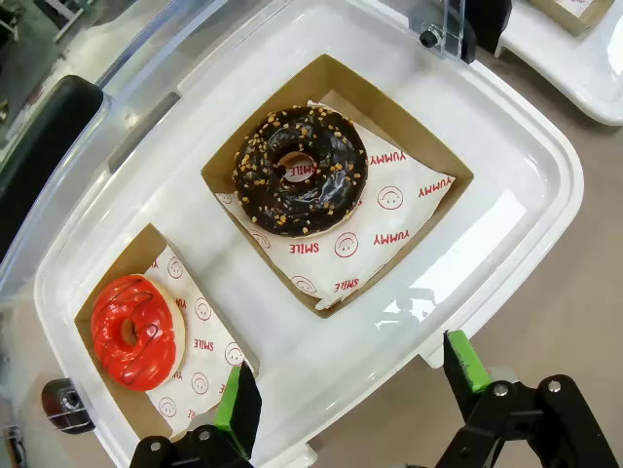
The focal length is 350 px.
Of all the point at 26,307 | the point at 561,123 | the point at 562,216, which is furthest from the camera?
the point at 26,307

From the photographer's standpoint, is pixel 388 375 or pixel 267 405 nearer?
pixel 388 375

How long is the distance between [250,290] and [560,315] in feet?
0.761

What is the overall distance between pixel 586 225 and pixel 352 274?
0.186 metres

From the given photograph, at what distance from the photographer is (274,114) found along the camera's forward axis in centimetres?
23.8

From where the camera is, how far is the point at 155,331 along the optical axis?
0.240 metres

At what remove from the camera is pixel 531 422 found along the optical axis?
7.6 cm

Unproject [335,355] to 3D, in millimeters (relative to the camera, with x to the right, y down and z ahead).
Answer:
(17, 81, 236)

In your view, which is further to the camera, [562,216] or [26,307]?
[26,307]

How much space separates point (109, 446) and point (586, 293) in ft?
1.380

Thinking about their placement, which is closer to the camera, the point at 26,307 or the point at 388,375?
the point at 388,375

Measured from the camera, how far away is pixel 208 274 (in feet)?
0.872

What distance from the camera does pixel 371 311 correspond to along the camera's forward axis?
234mm

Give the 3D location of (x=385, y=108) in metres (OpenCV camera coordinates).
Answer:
(0.053, -0.092, 0.235)

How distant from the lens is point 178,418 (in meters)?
0.255

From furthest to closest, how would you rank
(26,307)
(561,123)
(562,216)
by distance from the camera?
(26,307) > (561,123) > (562,216)

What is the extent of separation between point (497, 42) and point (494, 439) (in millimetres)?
280

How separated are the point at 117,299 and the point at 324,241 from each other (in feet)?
0.551

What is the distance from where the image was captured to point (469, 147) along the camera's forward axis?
231 millimetres

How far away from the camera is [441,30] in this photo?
0.684 ft

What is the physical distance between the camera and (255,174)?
23.2 cm

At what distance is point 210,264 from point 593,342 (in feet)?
1.003

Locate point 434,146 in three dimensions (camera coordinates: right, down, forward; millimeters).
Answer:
(83, -62, 222)
